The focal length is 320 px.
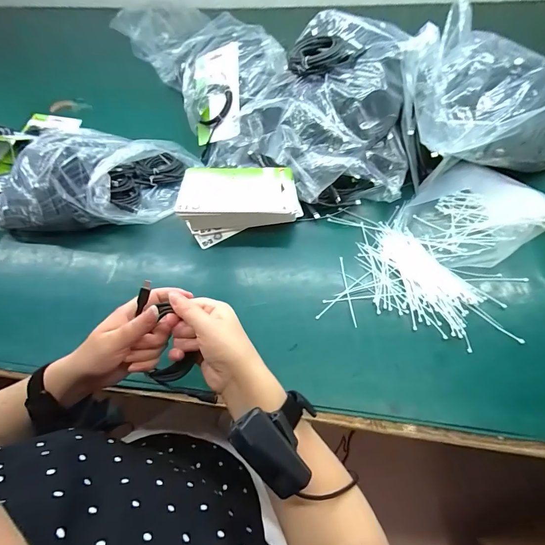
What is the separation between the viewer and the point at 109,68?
2.669 ft

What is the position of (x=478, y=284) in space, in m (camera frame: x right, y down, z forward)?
(0.297, 0.017, 0.466)

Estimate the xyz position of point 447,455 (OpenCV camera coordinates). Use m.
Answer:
(0.553, 0.580, 1.036)

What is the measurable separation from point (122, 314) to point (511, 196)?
1.983ft

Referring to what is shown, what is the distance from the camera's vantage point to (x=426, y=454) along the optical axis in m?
1.059

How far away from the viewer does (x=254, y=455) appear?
248 millimetres

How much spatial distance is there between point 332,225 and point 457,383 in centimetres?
28.8

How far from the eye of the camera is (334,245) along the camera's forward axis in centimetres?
51.0

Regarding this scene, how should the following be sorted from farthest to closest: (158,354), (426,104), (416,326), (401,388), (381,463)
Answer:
(381,463) → (426,104) → (416,326) → (401,388) → (158,354)

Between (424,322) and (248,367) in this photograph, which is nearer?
(248,367)

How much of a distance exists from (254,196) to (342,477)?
0.437 meters

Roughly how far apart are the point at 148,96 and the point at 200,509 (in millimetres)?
920

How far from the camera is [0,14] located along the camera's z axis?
846mm

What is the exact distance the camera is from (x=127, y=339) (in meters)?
0.310

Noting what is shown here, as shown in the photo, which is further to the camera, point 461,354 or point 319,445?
point 461,354

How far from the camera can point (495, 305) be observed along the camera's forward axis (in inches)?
17.44

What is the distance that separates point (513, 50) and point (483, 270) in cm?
40.8

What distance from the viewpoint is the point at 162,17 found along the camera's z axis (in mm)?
832

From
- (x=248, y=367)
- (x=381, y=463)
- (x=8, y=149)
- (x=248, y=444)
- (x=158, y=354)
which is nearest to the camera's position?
(x=248, y=444)

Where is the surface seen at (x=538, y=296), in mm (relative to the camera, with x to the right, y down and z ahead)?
(369, 33, 450)

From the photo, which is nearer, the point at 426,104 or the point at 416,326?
the point at 416,326

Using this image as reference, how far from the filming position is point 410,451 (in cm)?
107.6

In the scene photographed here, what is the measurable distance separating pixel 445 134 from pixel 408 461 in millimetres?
1027
